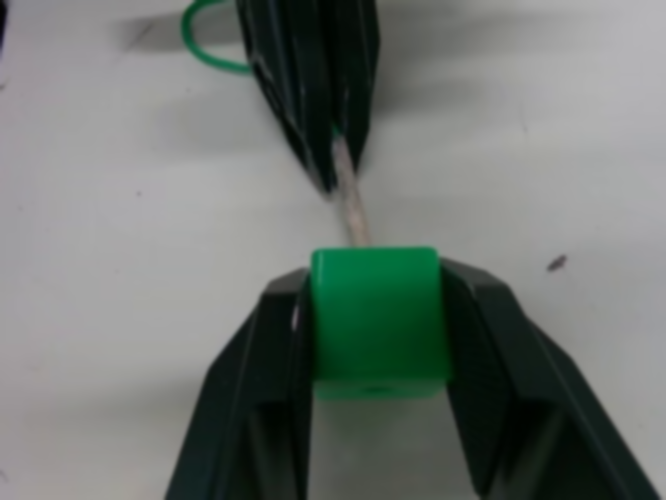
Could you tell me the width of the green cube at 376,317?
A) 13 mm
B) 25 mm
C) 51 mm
B) 25 mm
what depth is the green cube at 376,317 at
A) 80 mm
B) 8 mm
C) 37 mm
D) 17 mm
A) 80 mm
